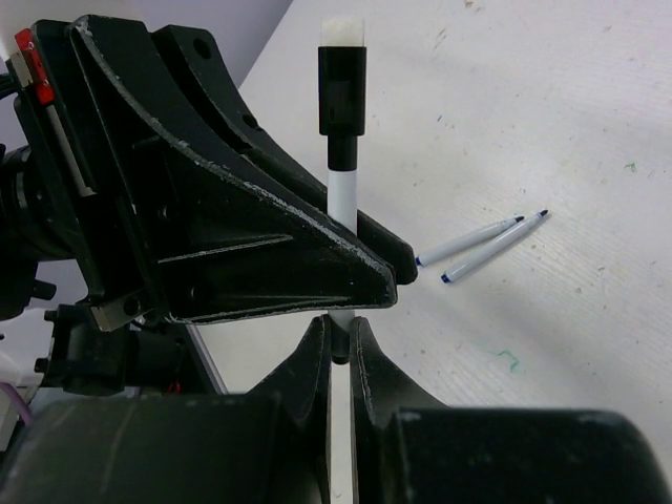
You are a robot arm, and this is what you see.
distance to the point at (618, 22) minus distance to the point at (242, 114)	142 millimeters
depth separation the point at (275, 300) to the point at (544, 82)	177 millimeters
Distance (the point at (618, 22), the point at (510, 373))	260 millimeters
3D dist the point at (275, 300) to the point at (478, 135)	267 millimeters
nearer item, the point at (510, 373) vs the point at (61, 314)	The point at (510, 373)
